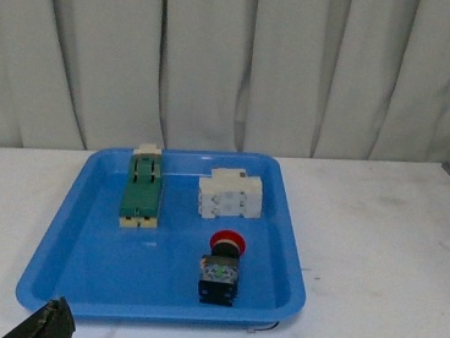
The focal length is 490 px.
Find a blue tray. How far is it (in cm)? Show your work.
Pixel: (132, 268)
Opposite edges: (47, 229), (295, 243)
Size in pixels = √((295 − 47)² + (243 − 229)²) = 248 px
Actual size ≈ 26.3 cm
Distance = focal length × actual size / size in pixels = 490 × 26.3 / 248 = 52.0 cm
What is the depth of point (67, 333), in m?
0.099
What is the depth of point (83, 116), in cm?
71.1
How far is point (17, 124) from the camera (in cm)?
72.4
